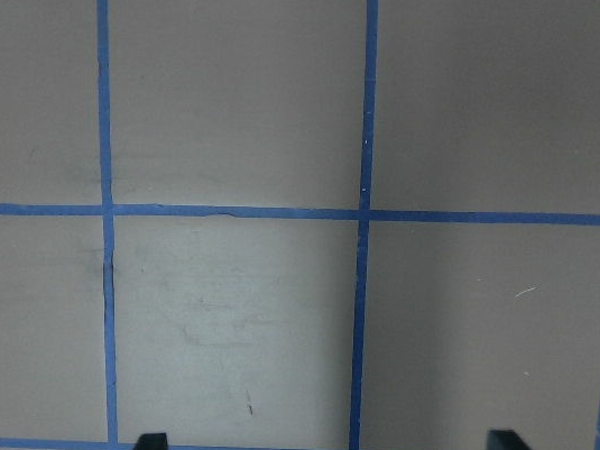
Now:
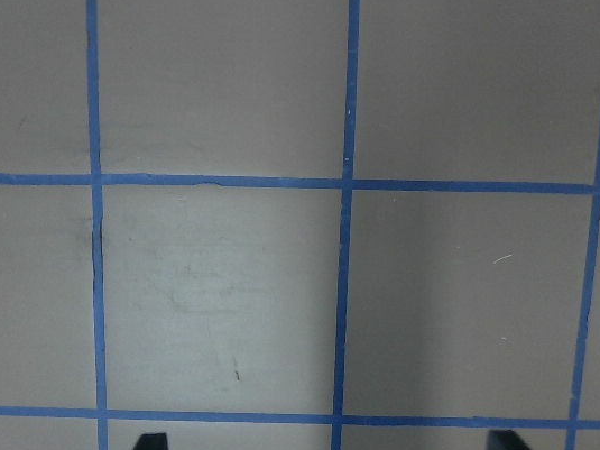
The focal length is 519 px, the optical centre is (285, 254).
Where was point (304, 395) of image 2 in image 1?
[319, 430]
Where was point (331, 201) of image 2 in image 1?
[347, 232]
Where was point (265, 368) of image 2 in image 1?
[279, 402]
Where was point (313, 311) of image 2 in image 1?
[328, 344]
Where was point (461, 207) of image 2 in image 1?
[482, 238]
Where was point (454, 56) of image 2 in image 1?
[476, 84]
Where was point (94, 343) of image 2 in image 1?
[105, 376]
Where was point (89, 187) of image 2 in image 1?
[100, 218]
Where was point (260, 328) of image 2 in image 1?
[274, 361]
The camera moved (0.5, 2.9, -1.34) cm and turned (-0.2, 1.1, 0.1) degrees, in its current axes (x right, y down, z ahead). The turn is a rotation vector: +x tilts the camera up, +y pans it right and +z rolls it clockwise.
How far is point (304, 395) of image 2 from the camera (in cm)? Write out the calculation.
In image 1: (319, 430)
Lens distortion: small
Without the rotation = (319, 430) rotated by (0.2, -1.1, -0.1) degrees = (309, 428)
Disparity in y = 428 - 395 = 33 px
Pixels from centre = 428 - 254 = 174 px
Depth = (focal length * move down - pixels from centre * move ahead) / disparity = (519 * 2.9 - 174 * (-1.34)) / 33 = (1505.1 - (-233.16)) / 33 = 1738.26 / 33 = 52.7 cm
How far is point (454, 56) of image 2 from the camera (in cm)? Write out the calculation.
In image 1: (476, 84)
Lens distortion: small
Without the rotation = (476, 84) rotated by (0.2, -1.1, -0.1) degrees = (465, 83)
Disparity in y = 83 - 56 = 27 px
Pixels from centre = 83 - 254 = -171 px
Depth = (focal length * move down - pixels from centre * move ahead) / disparity = (519 * 2.9 - (-171) * (-1.34)) / 27 = (1505.1 - 229.14) / 27 = 1275.96 / 27 = 47.3 cm
